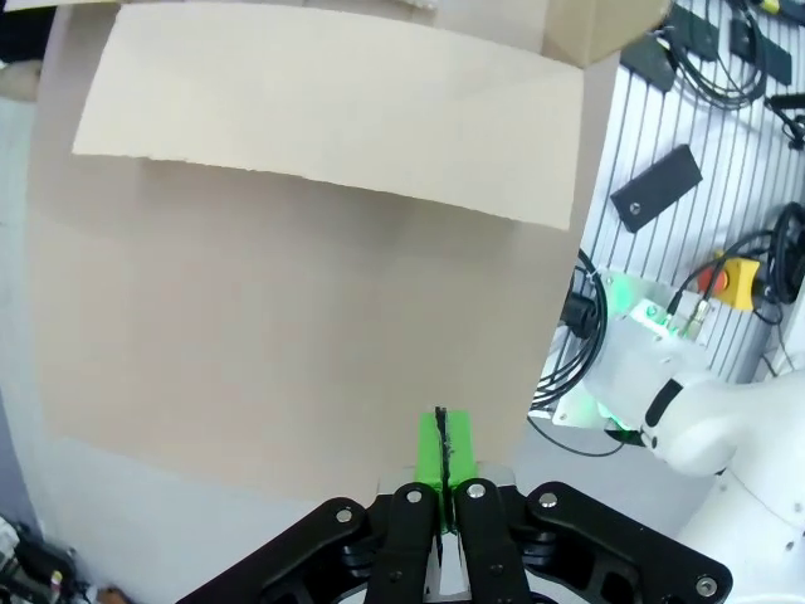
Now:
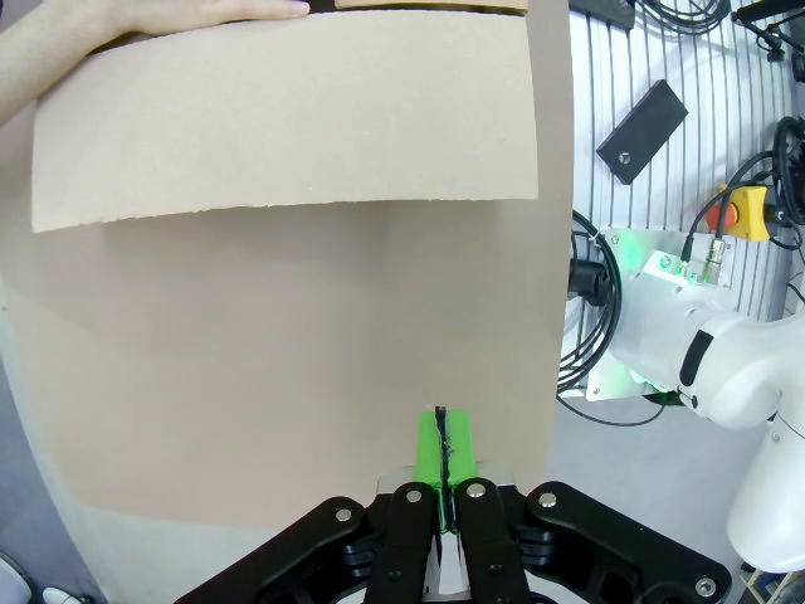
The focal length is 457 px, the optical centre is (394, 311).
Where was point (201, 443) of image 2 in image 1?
[194, 390]
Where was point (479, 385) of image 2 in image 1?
[463, 387]
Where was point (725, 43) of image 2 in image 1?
[752, 122]
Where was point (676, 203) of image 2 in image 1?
[672, 259]
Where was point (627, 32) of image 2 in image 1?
[663, 93]
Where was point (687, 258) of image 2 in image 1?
[672, 312]
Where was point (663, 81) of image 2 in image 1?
[686, 145]
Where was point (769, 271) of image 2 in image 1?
[746, 339]
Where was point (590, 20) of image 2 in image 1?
[632, 76]
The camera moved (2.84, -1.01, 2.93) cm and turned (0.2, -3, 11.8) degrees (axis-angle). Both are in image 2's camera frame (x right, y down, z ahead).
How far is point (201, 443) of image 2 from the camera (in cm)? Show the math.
In image 1: (194, 390)
Lens distortion: too large to triangulate
Estimated depth: about 40.1 cm
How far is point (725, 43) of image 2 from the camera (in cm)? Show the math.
In image 1: (752, 122)
Lens distortion: too large to triangulate
Estimated depth: about 52.5 cm
